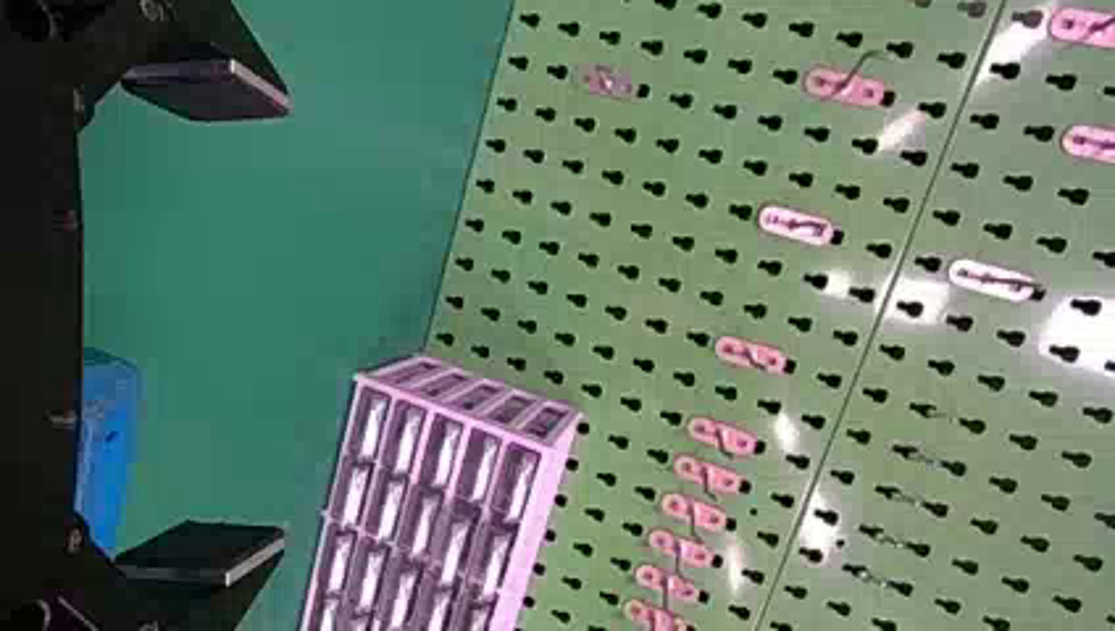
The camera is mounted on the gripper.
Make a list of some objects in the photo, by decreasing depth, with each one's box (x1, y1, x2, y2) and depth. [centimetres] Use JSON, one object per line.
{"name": "pink plastic hook", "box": [636, 565, 700, 602], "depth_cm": 69.5}
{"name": "pink plastic hook", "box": [650, 528, 715, 568], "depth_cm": 67.9}
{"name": "pink plastic hook", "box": [663, 494, 728, 531], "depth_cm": 67.6}
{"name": "pink plastic hook", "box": [673, 455, 744, 494], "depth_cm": 66.3}
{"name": "pink plastic hook", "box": [689, 418, 757, 457], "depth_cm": 66.0}
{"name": "pink plastic hook", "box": [576, 63, 636, 100], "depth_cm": 65.0}
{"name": "pink plastic hook", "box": [715, 337, 794, 373], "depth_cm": 64.4}
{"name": "pink plastic hook", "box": [757, 205, 839, 247], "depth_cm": 61.7}
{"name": "green perforated board", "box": [431, 0, 1115, 631], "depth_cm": 60.8}
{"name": "pink plastic hook", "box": [805, 68, 886, 108], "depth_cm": 59.6}
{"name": "pink plastic crate", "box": [302, 355, 581, 631], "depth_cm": 57.1}
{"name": "blue plastic box", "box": [74, 350, 139, 555], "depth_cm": 21.1}

